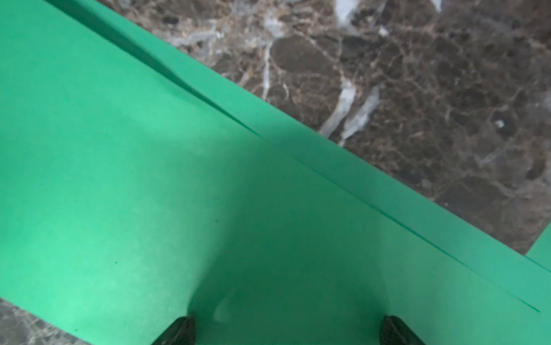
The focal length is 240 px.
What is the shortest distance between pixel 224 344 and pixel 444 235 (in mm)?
96

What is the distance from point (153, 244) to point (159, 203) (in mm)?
16

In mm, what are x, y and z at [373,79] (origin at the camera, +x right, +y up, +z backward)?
(35, 31, -87)

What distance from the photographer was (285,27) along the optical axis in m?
0.087

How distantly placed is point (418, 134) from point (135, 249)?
0.114 m

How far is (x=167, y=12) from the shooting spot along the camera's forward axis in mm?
88

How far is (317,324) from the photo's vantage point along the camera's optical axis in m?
0.093

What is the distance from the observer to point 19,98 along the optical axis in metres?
0.091

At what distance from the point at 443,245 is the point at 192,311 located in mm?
101

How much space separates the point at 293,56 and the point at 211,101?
1.28 inches

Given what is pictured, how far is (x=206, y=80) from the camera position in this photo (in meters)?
0.089

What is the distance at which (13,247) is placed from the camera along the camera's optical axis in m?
0.095

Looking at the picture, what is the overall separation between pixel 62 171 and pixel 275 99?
0.271 feet

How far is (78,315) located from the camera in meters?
0.096

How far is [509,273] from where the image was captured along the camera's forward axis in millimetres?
89

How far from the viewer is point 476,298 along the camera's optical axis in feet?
0.296

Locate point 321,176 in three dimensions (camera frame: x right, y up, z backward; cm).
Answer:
(1.7, -0.2, -8.9)

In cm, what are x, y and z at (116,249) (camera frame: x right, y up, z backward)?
(-6.1, -2.8, -9.4)
